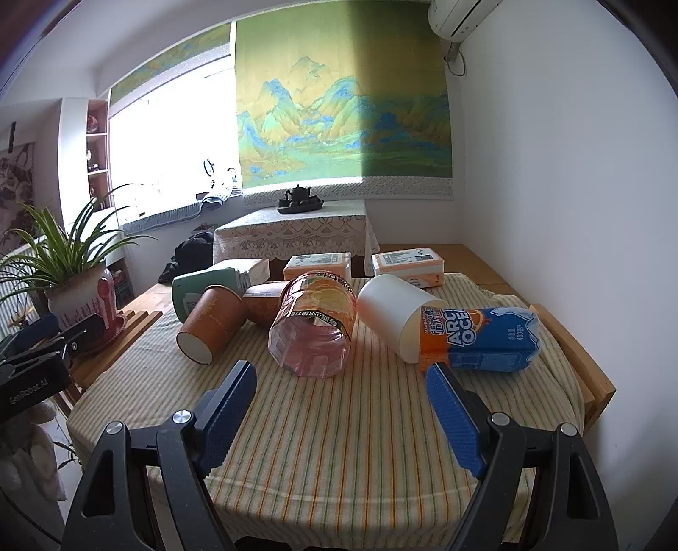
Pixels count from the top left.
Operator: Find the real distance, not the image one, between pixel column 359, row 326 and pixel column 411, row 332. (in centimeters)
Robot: 11.5 cm
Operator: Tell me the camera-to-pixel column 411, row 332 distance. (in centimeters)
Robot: 24.0 cm
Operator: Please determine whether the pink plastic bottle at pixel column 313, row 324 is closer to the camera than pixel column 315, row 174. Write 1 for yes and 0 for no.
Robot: 1
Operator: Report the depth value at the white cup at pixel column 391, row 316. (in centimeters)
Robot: 26.1 cm
